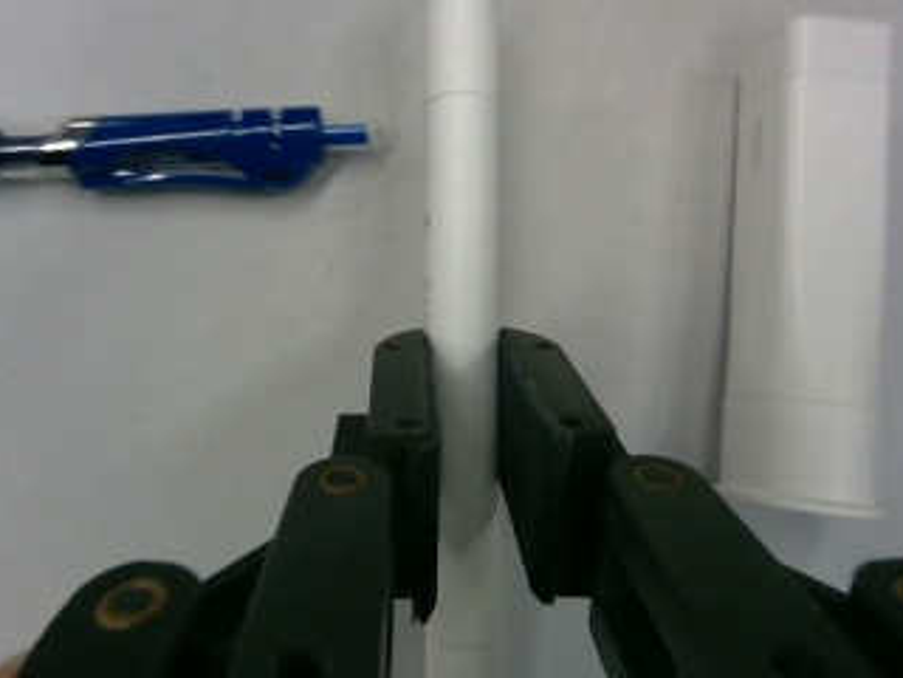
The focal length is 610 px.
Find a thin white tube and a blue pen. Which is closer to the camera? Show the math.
Thin white tube: pixel (464, 55), depth ≈ 9.2 cm
Blue pen: pixel (252, 148), depth ≈ 12.2 cm
Comparison: 9.2 < 12.2
Closer to the camera: thin white tube
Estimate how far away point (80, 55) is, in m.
0.135
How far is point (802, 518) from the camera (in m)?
0.128
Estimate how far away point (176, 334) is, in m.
0.130
